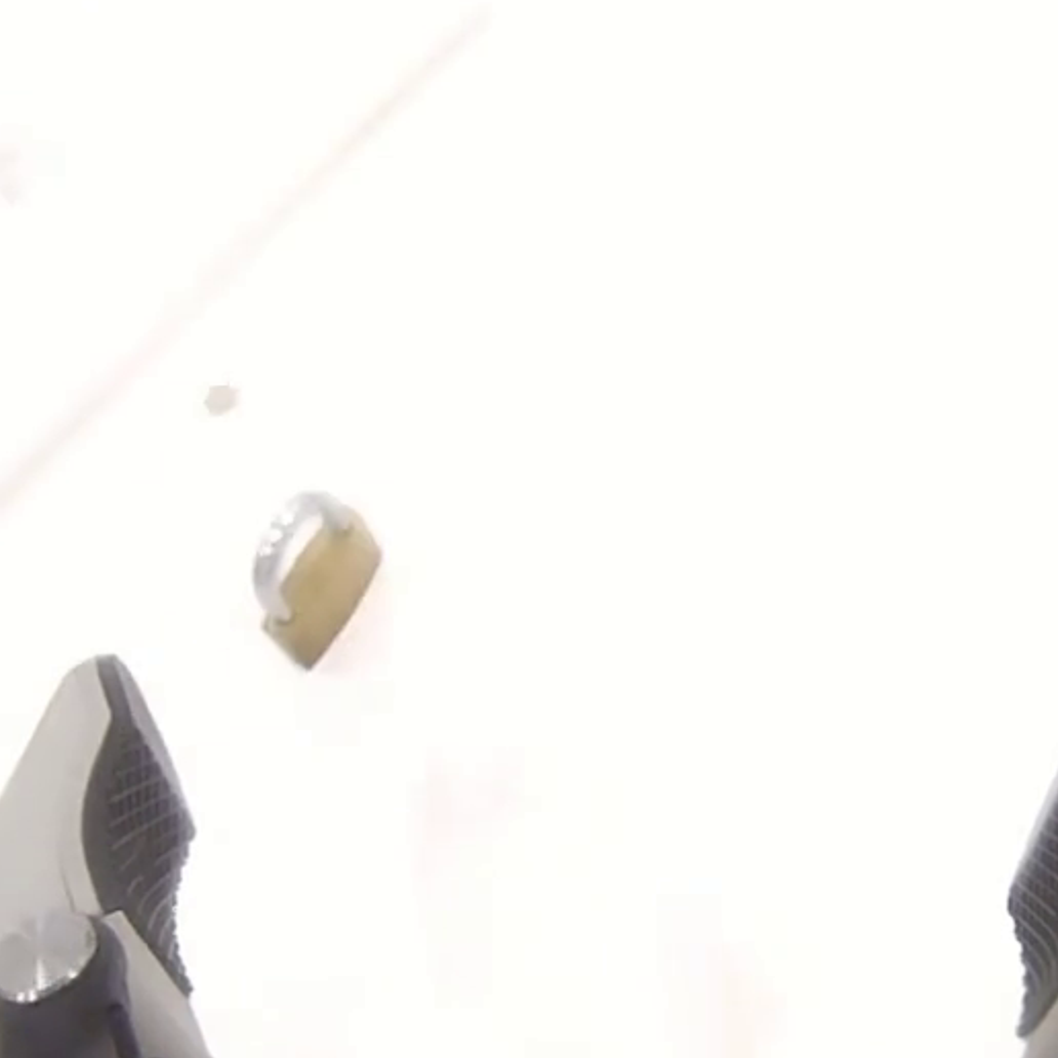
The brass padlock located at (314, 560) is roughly 3.4 cm across.
